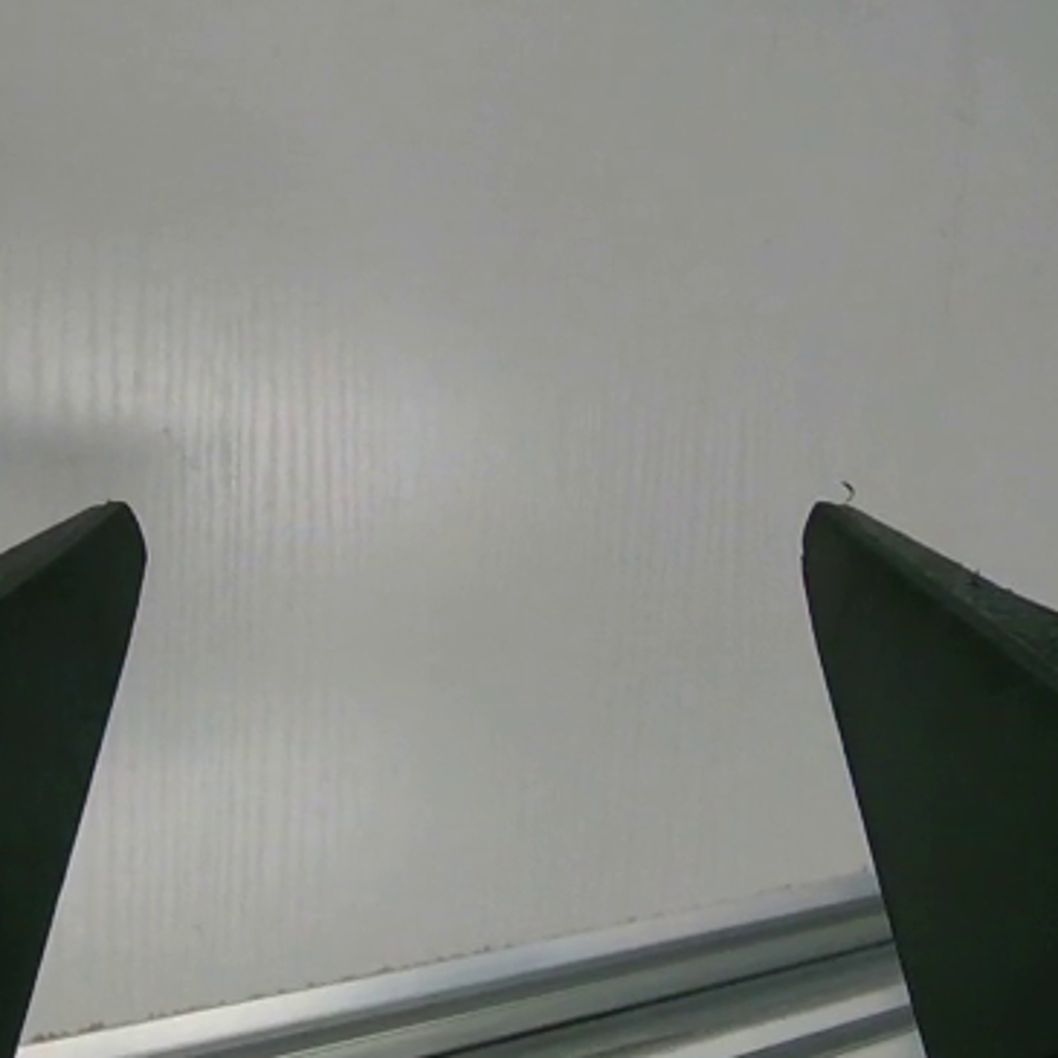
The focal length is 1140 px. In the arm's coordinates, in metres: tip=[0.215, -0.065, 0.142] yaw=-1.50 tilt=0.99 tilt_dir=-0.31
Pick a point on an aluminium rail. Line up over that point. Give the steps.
Aluminium rail: at (502, 995)
Going straight down, the gripper lands at: (148, 483)
Error right in the picture: about 0.101 m
Error up in the picture: about -0.147 m
Picture right, in the arm's axes = (cos(yaw), sin(yaw)) = (cos(-1.50), sin(-1.50)) = (0.071, -0.997)
Picture up, in the arm's axes = (-sin(yaw), cos(yaw)) = (0.997, 0.071)
Move = error right * picture right + error up * picture up = 0.101 * (0.071, -0.997) + (-0.147) * (0.997, 0.071) = (-0.139, -0.111) m
Goal = tip + move = (0.215, -0.065) + (-0.139, -0.111) = (0.076, -0.176) m
Length of the move = sqrt((-0.139)^2 + (-0.111)^2) = 0.178 m
Lined up before the move (within 0.02 m)? 0.178 >= 0.02, so no
